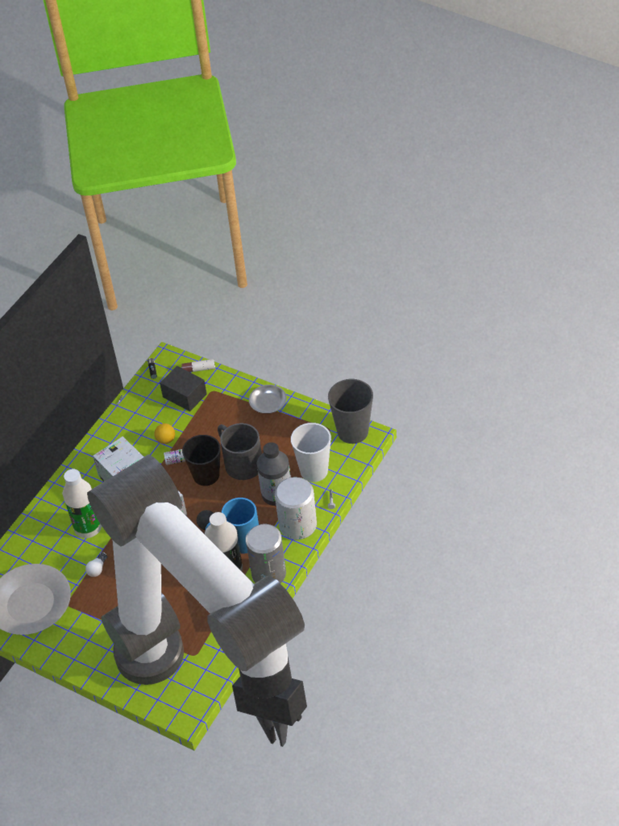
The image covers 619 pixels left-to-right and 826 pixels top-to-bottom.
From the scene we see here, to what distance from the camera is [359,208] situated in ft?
14.264

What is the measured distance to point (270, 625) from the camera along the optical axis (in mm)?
2031

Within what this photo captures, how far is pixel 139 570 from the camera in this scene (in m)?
2.266

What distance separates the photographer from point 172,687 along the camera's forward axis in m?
2.597

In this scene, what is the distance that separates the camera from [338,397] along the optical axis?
291.8 centimetres

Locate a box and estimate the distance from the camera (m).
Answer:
[183, 388], 3.002 m

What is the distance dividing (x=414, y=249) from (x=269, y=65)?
103.3 centimetres

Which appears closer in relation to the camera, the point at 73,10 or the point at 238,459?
the point at 238,459

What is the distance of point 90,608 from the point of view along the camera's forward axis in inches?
107.03

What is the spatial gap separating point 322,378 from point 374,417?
199 mm

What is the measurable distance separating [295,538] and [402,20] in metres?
2.723

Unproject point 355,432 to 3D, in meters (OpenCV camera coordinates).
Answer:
(0.094, 0.040, 2.904)

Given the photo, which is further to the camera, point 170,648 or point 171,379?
point 171,379

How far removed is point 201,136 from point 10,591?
1.602 metres

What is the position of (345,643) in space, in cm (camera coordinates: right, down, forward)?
(8.4, 53.9, 336.6)

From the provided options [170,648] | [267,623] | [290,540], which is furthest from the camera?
[290,540]

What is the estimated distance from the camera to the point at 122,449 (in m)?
2.878

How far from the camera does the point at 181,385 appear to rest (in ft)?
9.864

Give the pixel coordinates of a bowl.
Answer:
(267,398)
